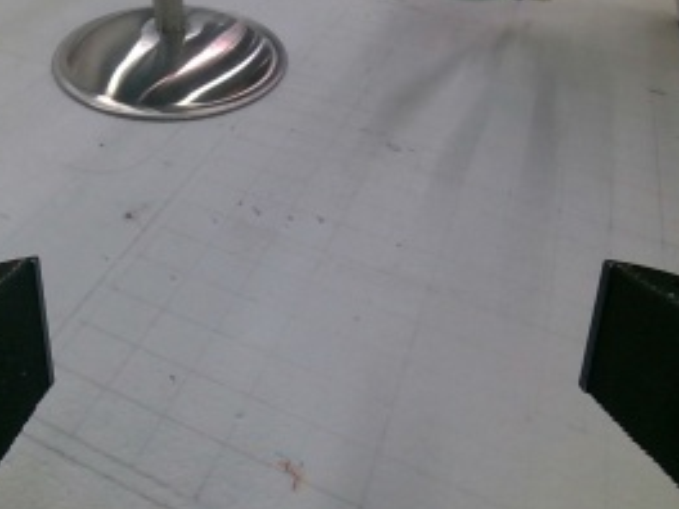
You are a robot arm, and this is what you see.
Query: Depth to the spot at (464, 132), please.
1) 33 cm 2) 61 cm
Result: 1
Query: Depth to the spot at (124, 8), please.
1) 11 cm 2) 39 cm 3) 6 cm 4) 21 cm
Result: 2
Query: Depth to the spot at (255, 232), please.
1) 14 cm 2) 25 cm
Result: 2
